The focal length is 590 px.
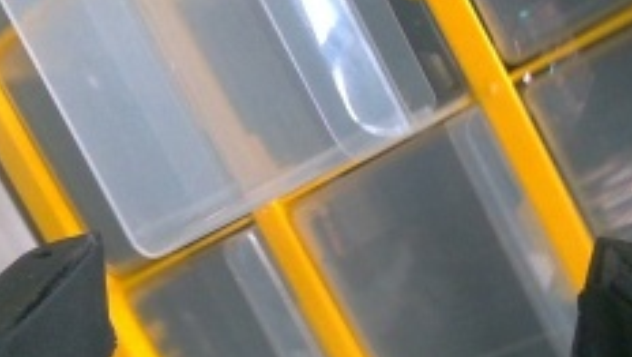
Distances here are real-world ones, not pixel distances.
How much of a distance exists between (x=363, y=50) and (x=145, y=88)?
0.083m

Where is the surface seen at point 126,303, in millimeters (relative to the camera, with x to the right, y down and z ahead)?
(-88, 58, 267)

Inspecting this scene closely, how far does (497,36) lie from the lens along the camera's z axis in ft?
0.683

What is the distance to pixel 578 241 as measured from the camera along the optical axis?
202 millimetres

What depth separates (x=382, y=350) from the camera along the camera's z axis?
0.235m

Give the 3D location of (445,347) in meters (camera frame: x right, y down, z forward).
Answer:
(0.050, 0.066, 0.227)

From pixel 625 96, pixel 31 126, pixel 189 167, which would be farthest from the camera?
pixel 31 126

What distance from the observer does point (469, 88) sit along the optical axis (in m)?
0.208

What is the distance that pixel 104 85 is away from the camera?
0.232 meters

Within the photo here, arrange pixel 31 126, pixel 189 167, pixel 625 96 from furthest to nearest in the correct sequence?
pixel 31 126 → pixel 189 167 → pixel 625 96

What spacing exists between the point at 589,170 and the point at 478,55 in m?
0.055

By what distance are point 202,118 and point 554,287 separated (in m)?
0.139

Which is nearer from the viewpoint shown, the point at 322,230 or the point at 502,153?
the point at 502,153

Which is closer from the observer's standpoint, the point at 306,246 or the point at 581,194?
the point at 581,194

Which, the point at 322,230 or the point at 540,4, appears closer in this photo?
the point at 540,4

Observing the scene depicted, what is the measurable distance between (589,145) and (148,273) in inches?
7.19

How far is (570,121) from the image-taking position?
0.680 feet

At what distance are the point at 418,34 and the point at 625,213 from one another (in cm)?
9.4

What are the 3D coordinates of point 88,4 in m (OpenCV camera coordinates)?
(-0.087, -0.066, 0.228)

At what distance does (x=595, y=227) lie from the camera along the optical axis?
210mm

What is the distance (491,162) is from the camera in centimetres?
20.4

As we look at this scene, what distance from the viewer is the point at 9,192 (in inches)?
10.75

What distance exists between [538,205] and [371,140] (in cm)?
6.0
